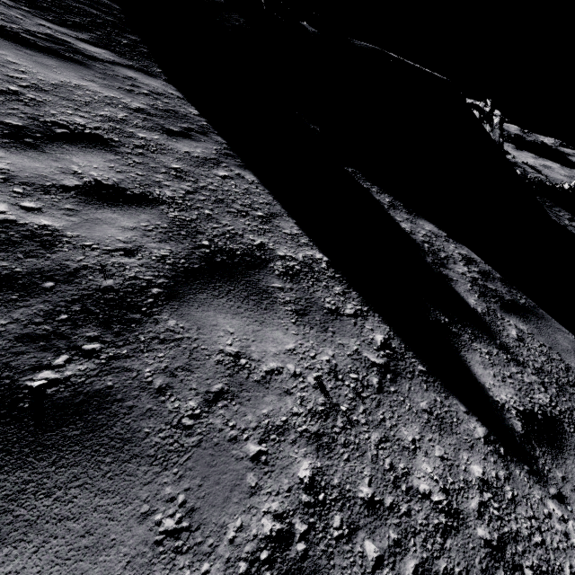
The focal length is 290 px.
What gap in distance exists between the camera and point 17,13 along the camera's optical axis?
17.5 ft

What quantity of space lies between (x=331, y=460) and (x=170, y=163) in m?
3.30

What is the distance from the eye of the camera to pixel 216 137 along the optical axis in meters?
4.48

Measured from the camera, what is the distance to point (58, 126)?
2.91m

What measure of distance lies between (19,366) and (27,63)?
460 centimetres

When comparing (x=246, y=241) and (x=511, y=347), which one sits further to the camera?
(x=511, y=347)

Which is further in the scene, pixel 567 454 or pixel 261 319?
pixel 567 454

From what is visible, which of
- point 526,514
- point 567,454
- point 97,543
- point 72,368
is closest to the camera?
point 97,543

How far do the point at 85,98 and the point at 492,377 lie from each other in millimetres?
5605

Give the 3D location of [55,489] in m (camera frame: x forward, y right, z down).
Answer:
(1.07, -0.86, 0.75)

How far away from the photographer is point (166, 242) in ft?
7.51

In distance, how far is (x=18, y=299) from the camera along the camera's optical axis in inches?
59.7

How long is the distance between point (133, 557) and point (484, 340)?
136 inches

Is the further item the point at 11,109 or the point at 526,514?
the point at 11,109

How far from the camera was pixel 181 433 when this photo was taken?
1363 millimetres

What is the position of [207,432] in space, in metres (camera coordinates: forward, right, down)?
(1.41, -0.39, 0.71)

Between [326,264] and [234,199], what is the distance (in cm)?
127

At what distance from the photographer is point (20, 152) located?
93.8 inches

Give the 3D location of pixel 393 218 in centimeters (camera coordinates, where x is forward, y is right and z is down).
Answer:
(504, 186, -120)

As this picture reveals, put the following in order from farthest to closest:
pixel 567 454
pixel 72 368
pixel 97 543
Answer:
pixel 567 454, pixel 72 368, pixel 97 543

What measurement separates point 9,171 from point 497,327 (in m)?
5.05

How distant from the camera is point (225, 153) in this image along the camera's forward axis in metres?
4.12

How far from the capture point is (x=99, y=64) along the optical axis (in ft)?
16.1
